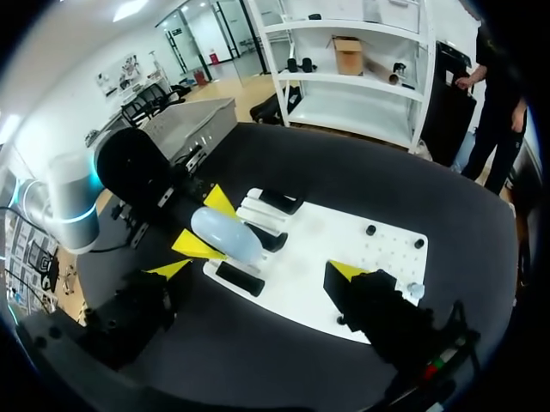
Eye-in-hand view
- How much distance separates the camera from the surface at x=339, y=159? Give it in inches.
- Maybe 11.9 in.
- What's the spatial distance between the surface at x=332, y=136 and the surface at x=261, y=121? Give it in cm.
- Around 144.1 cm.
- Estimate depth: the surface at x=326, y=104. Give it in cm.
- Close to 150.4 cm.
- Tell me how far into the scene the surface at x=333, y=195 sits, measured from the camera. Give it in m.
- I'd estimate 0.265 m.
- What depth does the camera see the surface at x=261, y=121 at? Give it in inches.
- The camera is 64.3 in from the surface at x=261, y=121.
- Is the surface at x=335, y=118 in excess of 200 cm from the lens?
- No.
